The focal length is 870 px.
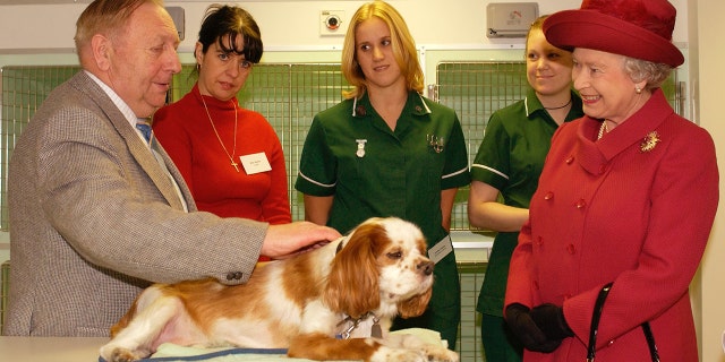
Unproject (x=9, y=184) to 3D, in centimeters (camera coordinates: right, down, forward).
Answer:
(-102, 1, 249)

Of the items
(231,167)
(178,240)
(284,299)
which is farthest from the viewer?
(231,167)

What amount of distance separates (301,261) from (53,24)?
11.1 feet

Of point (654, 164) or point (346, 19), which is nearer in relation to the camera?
point (654, 164)

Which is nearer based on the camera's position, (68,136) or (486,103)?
(68,136)

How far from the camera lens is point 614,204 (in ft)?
7.73

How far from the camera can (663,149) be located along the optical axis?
2.31 metres

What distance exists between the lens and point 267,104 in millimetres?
5168

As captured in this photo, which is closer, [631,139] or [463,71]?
[631,139]

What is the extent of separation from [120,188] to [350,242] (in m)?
0.64

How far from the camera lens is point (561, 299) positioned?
2.50m

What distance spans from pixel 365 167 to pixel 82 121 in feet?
5.51

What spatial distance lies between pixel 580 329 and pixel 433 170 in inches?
60.2

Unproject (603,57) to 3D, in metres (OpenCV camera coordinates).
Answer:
(0.68, -0.35, 2.43)

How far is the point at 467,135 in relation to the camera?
5.15 meters

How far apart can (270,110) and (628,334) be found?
321 centimetres

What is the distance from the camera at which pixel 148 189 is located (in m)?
2.38

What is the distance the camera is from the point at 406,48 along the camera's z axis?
3.81m

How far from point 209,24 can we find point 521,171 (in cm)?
152

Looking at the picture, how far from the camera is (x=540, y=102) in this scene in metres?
3.80

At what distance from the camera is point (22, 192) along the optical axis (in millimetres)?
2420

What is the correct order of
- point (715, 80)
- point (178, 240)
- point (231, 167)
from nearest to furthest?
point (178, 240), point (231, 167), point (715, 80)

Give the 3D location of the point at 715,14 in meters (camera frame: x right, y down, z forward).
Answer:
(1.93, -0.92, 4.75)
